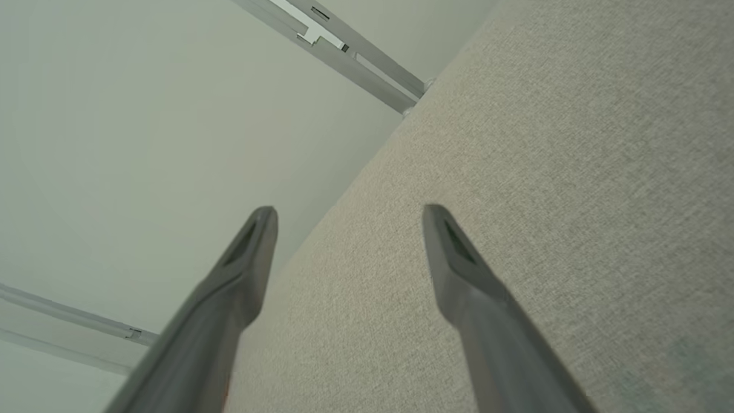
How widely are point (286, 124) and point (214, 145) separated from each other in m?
0.162

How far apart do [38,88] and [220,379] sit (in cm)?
86.2

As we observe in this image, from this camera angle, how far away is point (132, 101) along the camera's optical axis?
673mm

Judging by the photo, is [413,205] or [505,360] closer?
[505,360]

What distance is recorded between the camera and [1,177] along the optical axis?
2.381 feet

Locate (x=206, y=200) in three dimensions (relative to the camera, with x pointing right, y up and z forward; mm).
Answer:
(-376, 12, 830)

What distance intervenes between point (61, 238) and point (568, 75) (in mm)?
1076

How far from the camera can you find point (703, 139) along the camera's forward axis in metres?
0.164

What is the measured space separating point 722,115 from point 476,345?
17.1 cm

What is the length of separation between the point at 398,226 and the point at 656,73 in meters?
0.197

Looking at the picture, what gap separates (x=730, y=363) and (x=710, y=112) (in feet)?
0.344

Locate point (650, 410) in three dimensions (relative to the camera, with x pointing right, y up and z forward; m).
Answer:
(0.105, -0.076, 0.144)

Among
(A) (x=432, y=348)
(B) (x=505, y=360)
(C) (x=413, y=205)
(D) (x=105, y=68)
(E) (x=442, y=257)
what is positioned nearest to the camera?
(B) (x=505, y=360)

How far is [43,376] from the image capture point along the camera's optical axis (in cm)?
83.9

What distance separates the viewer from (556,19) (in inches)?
11.07

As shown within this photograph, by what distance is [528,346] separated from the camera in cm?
6.8

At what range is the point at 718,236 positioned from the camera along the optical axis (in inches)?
5.81

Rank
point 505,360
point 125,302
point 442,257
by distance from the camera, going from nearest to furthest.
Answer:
point 505,360
point 442,257
point 125,302

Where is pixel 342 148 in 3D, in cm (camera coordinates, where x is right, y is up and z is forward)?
(-5.4, 12.6, 79.5)

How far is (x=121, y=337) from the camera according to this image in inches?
40.77

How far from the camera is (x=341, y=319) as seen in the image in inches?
13.01

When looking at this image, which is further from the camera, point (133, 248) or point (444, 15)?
point (133, 248)

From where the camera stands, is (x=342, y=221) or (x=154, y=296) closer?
(x=342, y=221)
